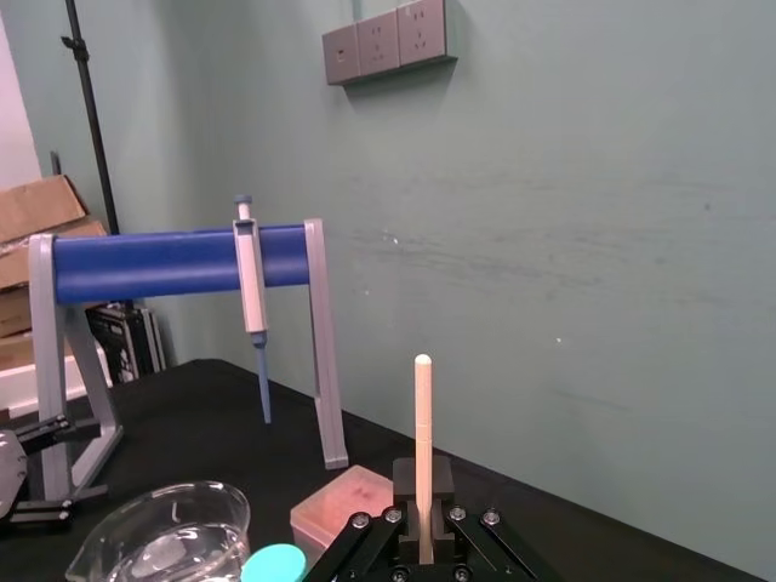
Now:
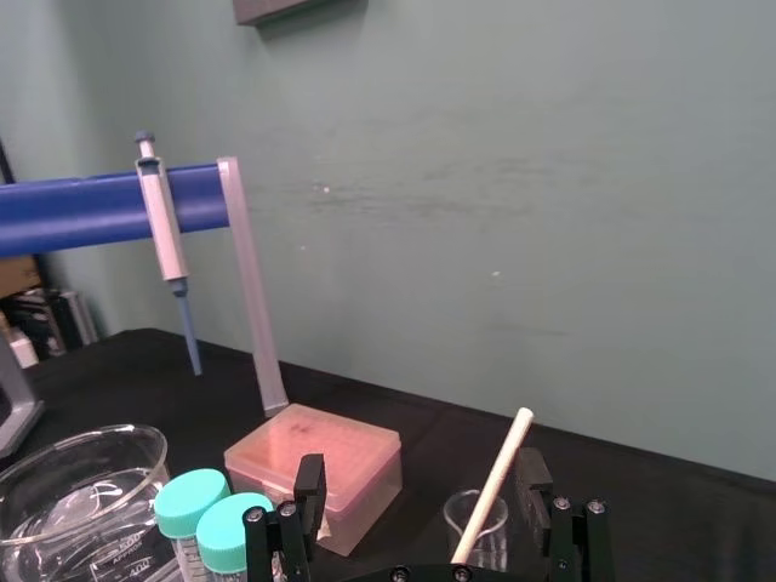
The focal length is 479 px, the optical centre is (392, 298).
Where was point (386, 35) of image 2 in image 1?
[467, 104]
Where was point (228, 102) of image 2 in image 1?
[311, 152]
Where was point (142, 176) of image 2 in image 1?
[238, 235]
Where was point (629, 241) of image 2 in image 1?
[704, 325]
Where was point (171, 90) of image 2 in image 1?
[259, 136]
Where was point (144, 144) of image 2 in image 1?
[242, 206]
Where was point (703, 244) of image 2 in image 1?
out of view
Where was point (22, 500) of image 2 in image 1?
[119, 541]
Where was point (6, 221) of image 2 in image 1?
[118, 267]
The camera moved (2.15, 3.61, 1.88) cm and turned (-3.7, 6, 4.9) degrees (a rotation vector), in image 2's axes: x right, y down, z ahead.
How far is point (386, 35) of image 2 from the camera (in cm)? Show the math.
Match in image 1: (467, 104)
Lens distortion: small
With the camera's turn undone = (467, 104) rotated by (3.7, -6, -4.9) degrees = (399, 65)
Disparity in y = 65 − 35 = 30 px
Pixels from centre = 65 − 298 = -233 px
Depth = (focal length × move down − pixels from centre × move ahead) ÷ disparity = (479 × 3.61 − (-233) × 1.88) ÷ 30 = (1729.19 − (-438.04)) ÷ 30 = 2167.23 ÷ 30 = 72.2 cm
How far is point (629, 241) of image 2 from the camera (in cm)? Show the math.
Match in image 1: (704, 325)
Lens distortion: small
With the camera's turn undone = (704, 325) rotated by (3.7, -6, -4.9) degrees = (637, 270)
Disparity in y = 270 − 241 = 29 px
Pixels from centre = 270 − 298 = -28 px
Depth = (focal length × move down − pixels from centre × move ahead) ÷ disparity = (479 × 3.61 − (-28) × 1.88) ÷ 29 = (1729.19 − (-52.64)) ÷ 29 = 1781.83 ÷ 29 = 61.4 cm
